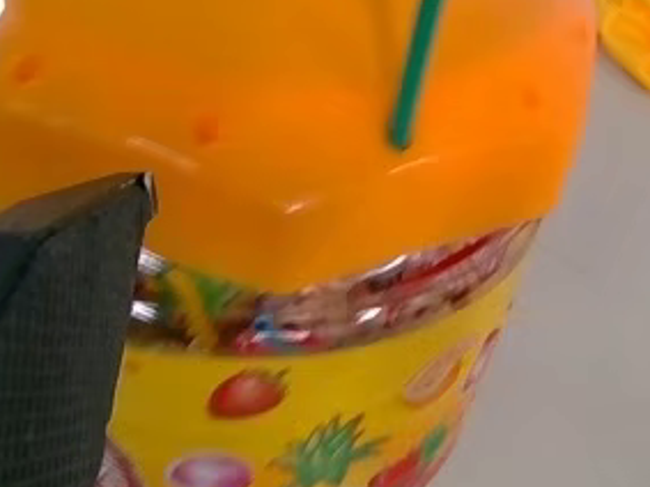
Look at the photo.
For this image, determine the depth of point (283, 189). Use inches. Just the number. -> 5.5
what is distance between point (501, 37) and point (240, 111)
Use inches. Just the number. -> 2.0
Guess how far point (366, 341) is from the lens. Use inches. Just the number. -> 6.6
